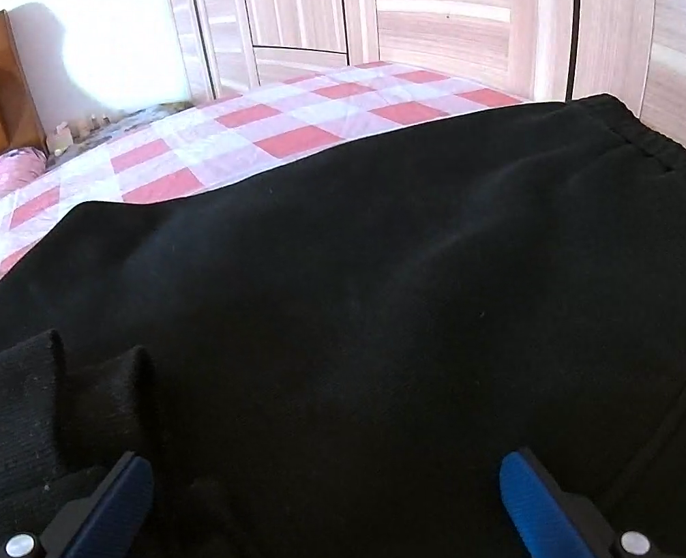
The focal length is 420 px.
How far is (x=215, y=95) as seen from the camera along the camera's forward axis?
1.264 metres

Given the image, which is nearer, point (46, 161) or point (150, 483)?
point (150, 483)

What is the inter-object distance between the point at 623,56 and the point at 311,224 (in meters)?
0.348

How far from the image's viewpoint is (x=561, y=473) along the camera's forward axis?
99 millimetres

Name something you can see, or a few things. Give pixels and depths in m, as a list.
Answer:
- pink checked bed [206,157]: 0.313 m

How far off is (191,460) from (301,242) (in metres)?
0.103

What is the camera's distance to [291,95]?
0.432 metres

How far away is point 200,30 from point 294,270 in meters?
1.309

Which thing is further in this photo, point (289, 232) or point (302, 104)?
point (302, 104)

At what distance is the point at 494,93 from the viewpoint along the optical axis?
0.410 meters

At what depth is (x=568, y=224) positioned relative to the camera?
0.178 meters

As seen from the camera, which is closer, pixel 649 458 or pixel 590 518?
pixel 590 518

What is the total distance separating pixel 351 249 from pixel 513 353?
0.081 meters

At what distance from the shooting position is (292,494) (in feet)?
0.332

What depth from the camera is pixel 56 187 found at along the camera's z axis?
12.95 inches

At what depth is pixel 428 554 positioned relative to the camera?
0.086m

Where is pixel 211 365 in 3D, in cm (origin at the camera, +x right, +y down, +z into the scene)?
(-4.5, 2.9, 13.6)

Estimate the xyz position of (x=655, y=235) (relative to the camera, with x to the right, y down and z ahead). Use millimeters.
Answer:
(156, -28, 168)
